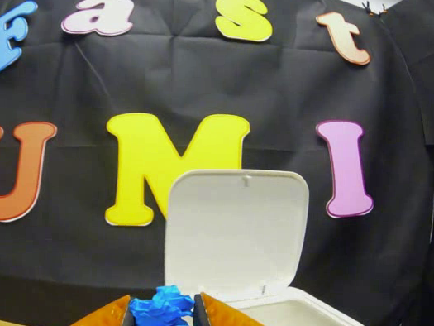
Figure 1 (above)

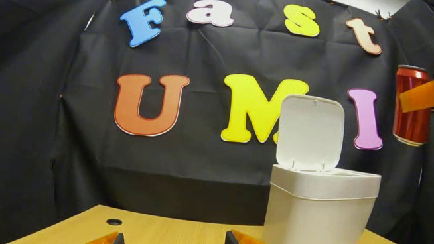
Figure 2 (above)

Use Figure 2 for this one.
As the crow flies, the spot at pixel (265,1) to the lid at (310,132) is 0.943 metres.
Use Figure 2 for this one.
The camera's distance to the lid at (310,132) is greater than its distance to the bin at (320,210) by 0.215 metres.
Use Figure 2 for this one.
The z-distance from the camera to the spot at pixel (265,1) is 0.999 metres.
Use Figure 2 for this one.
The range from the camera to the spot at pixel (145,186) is 0.734 metres.
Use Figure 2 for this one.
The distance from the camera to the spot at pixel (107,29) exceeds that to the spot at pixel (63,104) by 0.143 metres.
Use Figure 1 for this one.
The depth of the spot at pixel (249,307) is 0.315 metres.
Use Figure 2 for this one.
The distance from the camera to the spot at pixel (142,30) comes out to 0.917 metres.
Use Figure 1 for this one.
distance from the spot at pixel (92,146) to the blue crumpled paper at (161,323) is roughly 0.581 metres
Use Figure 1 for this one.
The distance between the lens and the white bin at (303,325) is 0.288 metres.
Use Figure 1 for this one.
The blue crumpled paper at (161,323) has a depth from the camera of 0.108 metres.
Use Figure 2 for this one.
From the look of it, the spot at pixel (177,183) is 0.743 metres from the camera.
